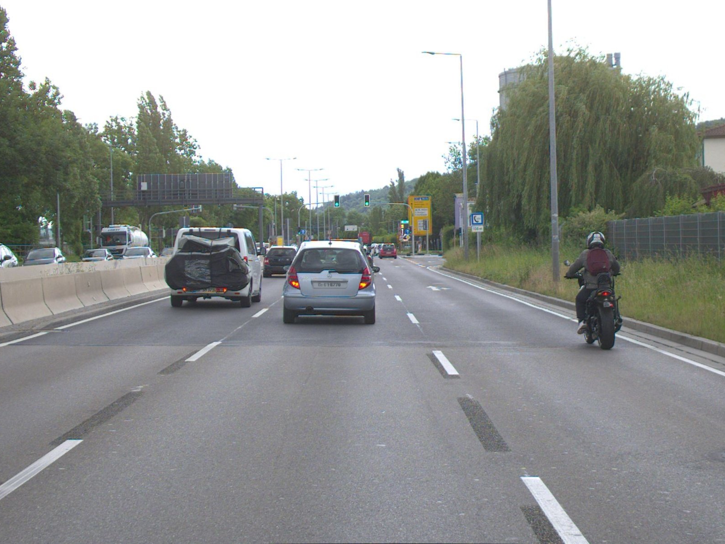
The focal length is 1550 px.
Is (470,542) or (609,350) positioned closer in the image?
(470,542)

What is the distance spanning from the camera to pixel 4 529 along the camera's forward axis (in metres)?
8.43

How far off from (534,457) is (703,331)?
13516 millimetres

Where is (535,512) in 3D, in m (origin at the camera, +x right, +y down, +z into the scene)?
(1.00, 1.37, 8.94)

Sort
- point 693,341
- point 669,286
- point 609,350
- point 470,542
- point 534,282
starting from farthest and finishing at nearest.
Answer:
point 534,282
point 669,286
point 693,341
point 609,350
point 470,542

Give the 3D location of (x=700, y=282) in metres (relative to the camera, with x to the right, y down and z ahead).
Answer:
(7.75, 0.23, 35.54)

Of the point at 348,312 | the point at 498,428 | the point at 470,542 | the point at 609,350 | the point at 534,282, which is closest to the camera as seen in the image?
the point at 470,542

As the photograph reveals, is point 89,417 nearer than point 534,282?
Yes

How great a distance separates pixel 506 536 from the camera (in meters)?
8.17

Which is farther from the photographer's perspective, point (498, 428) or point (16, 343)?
point (16, 343)

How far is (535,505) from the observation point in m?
9.24

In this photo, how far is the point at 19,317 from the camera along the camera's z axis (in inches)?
1048

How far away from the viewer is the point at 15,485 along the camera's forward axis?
984 cm

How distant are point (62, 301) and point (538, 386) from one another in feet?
51.8

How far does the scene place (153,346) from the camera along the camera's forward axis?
22.7 m

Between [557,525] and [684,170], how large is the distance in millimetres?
69514

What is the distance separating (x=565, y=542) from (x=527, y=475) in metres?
2.31

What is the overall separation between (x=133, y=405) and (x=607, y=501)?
6456 millimetres

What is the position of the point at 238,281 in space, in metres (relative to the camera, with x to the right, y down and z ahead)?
(-2.73, 0.20, 34.12)

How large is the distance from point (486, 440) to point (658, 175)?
66.1 metres

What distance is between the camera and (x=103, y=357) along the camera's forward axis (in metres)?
20.5

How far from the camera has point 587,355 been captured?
2145 cm

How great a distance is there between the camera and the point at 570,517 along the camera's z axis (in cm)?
878
